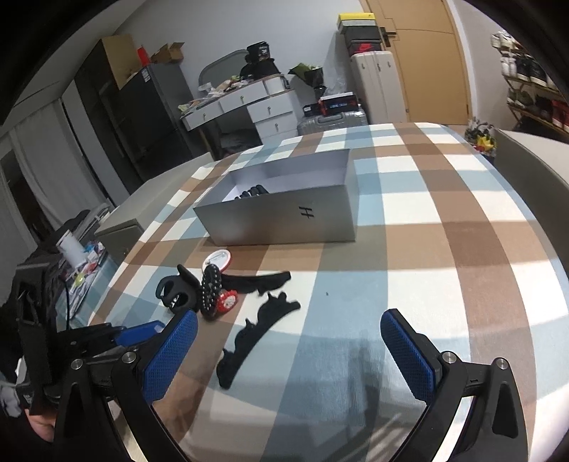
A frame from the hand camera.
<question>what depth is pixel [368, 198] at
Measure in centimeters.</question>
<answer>roughly 26.0cm</answer>
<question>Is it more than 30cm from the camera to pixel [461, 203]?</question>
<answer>nope</answer>
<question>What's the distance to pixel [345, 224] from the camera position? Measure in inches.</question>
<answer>roughly 7.9in</answer>
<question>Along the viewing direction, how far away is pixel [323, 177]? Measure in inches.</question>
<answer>roughly 10.8in</answer>
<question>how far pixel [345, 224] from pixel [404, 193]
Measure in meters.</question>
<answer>roughly 0.113m</answer>
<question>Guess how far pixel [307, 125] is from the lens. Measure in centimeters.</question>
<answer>roughly 128.7cm</answer>
